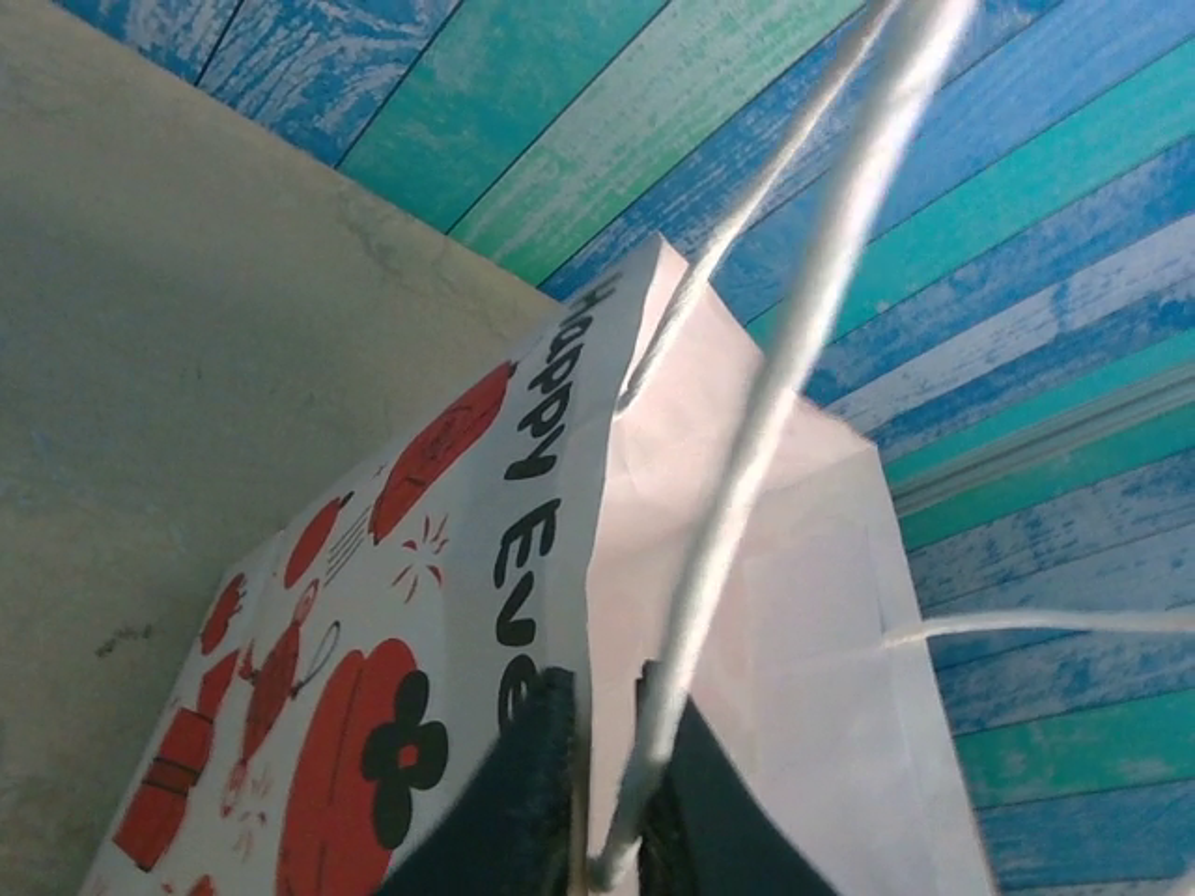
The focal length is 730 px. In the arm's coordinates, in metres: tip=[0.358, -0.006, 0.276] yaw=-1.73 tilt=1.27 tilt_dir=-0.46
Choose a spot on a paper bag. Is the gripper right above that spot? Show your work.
Paper bag: at (505, 546)
Going straight down, the gripper lands at: (378, 784)
Offset right in the image ≈ 0.000 m
Offset up in the image ≈ 0.036 m
Image right, in the arm's axes = (cos(yaw), sin(yaw)) = (cos(-1.73), sin(-1.73)) = (-0.159, -0.987)
Image up, in the arm's axes = (-sin(yaw), cos(yaw)) = (0.987, -0.159)
Move = offset right × image right + offset up × image up = 0.000 × (-0.159, -0.987) + 0.036 × (0.987, -0.159) = (0.036, -0.006) m
New position = tip + move = (0.358, -0.006) + (0.036, -0.006) = (0.394, -0.012) m
Distance to move = √(0.036² + (-0.006)²) = 0.036 m
Lined up (within 0.02 m)? 0.036 ≥ 0.02, so no
